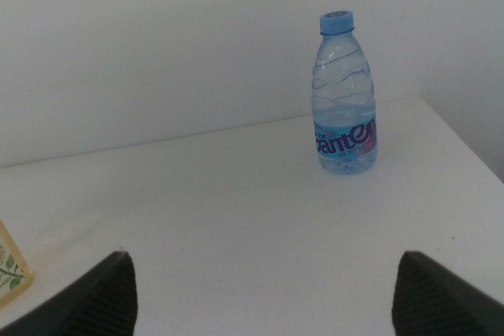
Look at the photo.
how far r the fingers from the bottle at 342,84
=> roughly 0.341 metres
